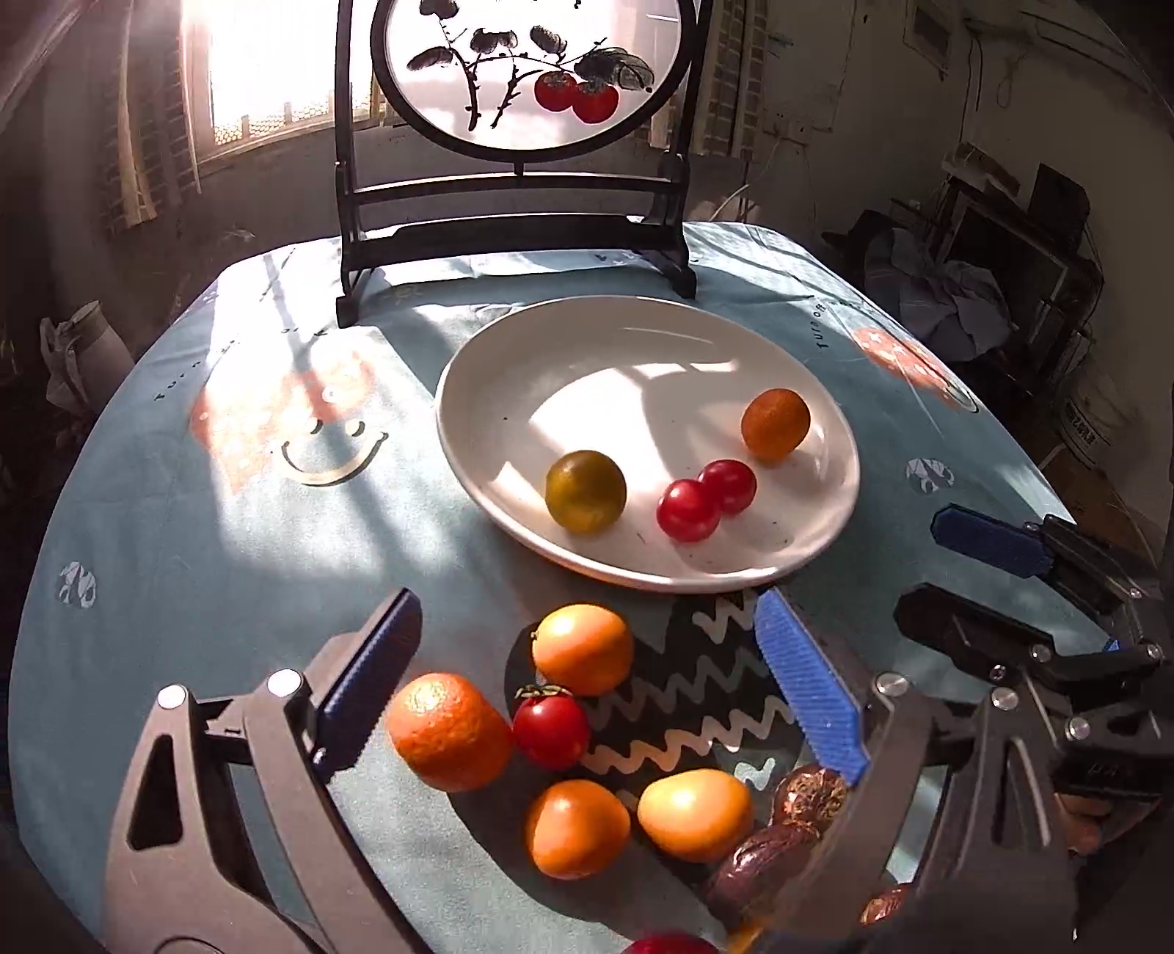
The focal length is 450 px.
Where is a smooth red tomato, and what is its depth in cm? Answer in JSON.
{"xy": [687, 511], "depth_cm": 21.0}
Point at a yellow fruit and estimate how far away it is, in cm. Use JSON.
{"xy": [695, 816], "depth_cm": 11.5}
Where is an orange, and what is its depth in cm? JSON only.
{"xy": [446, 730], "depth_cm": 12.1}
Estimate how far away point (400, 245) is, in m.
0.390
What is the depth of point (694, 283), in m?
0.450
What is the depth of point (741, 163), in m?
0.944
